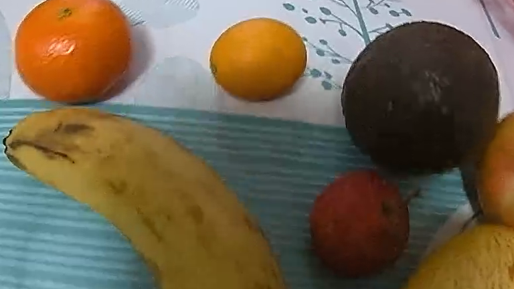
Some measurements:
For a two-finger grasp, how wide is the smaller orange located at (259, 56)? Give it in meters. 0.032
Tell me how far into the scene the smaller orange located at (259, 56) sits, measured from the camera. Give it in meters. 0.138
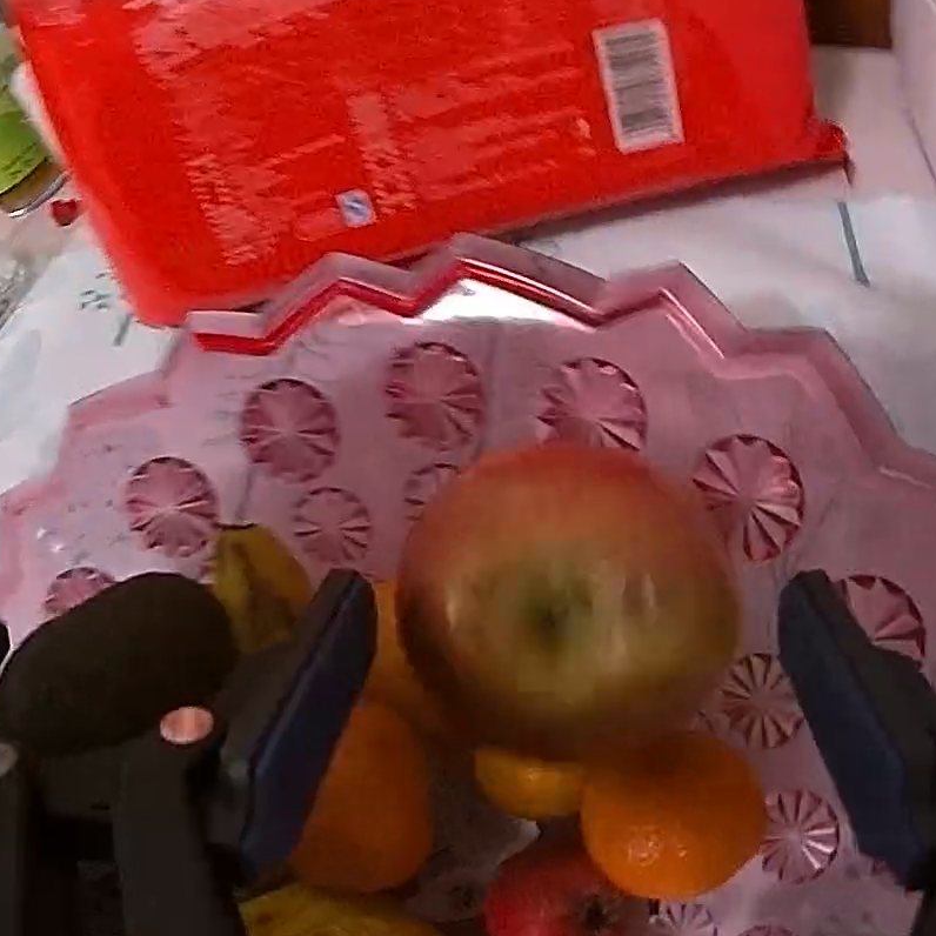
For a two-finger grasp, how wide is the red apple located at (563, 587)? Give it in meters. 0.060
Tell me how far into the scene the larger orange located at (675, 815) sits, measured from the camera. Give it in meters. 0.122
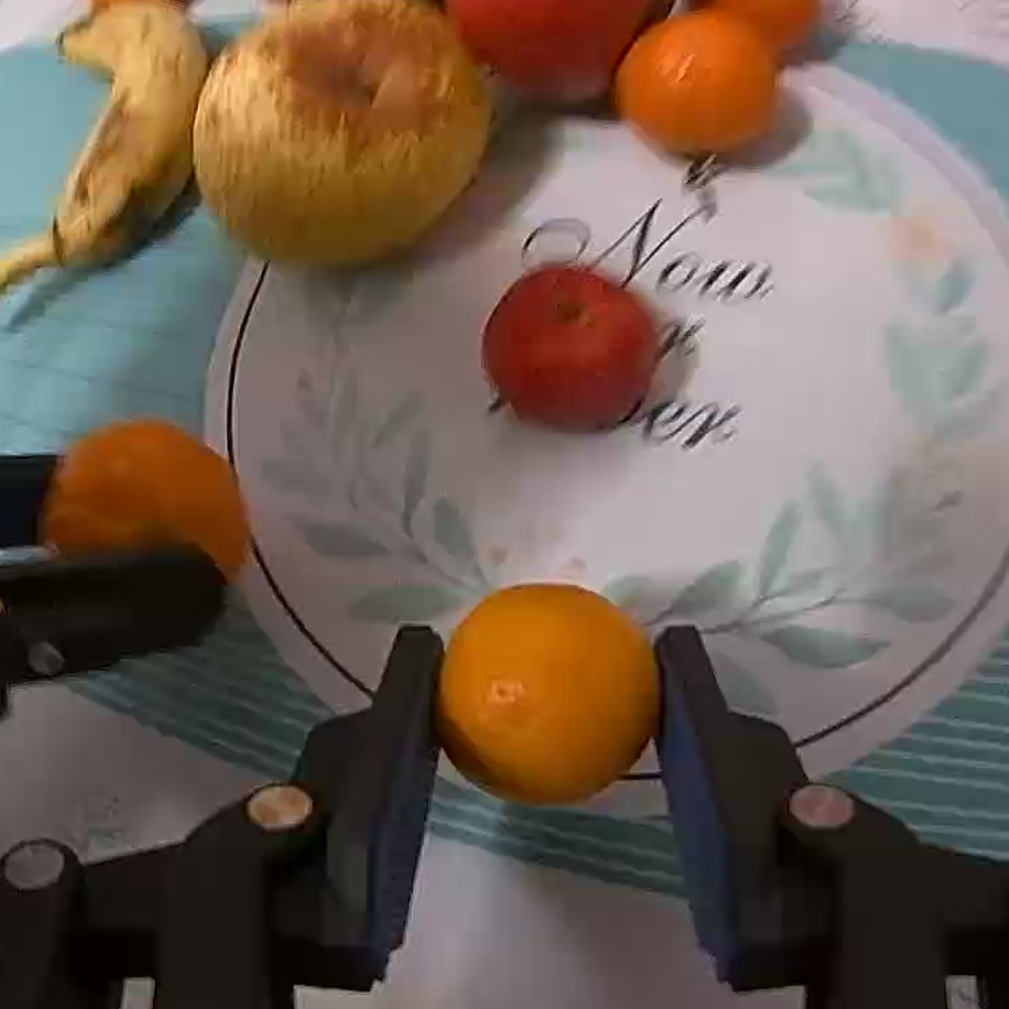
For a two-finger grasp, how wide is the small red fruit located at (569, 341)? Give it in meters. 0.034
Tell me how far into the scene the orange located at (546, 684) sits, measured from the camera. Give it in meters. 0.095
